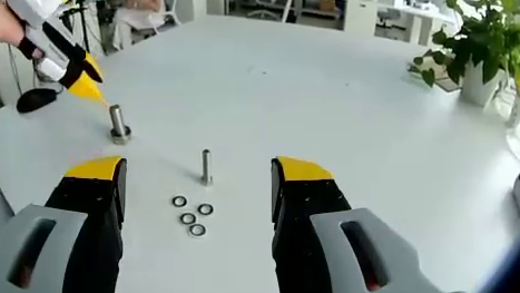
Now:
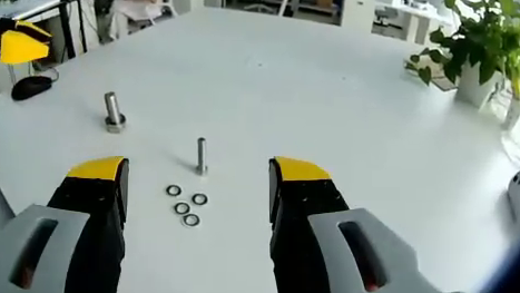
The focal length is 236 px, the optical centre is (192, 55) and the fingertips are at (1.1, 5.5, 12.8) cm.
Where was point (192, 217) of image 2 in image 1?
[198, 227]
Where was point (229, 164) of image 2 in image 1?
[234, 174]
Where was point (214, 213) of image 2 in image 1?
[219, 223]
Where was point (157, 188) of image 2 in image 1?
[163, 199]
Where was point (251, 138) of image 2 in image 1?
[255, 147]
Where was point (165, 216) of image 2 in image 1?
[171, 226]
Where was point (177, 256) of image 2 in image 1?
[183, 265]
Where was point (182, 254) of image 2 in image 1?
[187, 263]
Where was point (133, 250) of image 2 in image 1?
[139, 259]
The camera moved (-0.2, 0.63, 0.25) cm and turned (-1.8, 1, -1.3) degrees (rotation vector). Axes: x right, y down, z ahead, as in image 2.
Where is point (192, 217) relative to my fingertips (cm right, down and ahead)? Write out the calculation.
In image 1: (198, 227)
Lens distortion: too large to triangulate
Depth by eye ≈ 22.5 cm
Right of the camera ≈ -0.1 cm
Down from the camera ≈ 18.6 cm
From the fingertips = (right, down, depth) - fingertips = (-0.1, 18.6, 22.5) - (1.1, 5.5, 12.8) = (-1.2, 13.1, 9.7) cm
Between the fingers? no
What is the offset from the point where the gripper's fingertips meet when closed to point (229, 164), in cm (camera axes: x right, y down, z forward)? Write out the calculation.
In image 1: (234, 174)
Lens distortion: too large to triangulate
Depth by eye ≈ 30.2 cm
Right of the camera ≈ 5.2 cm
Down from the camera ≈ 15.2 cm
From the fingertips = (right, down, depth) - fingertips = (5.2, 15.2, 30.2) - (1.1, 5.5, 12.8) = (4.1, 9.7, 17.4) cm
Between the fingers? no
